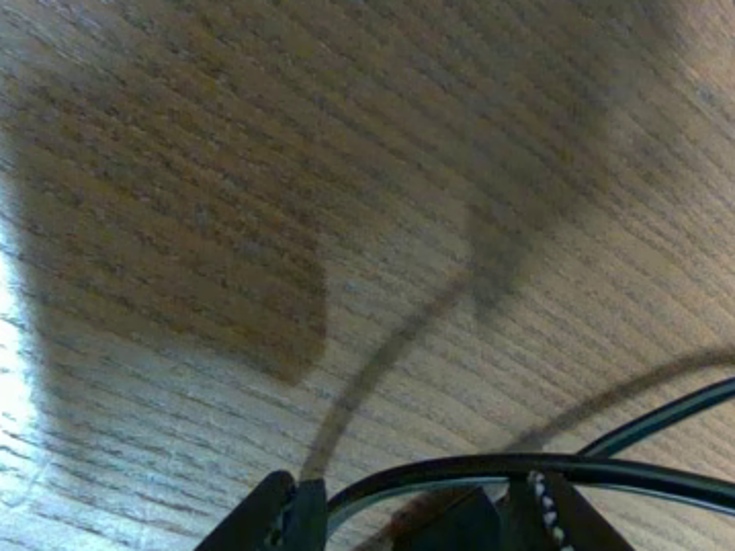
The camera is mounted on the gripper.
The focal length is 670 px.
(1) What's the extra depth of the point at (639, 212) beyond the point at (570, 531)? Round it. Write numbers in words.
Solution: two inches
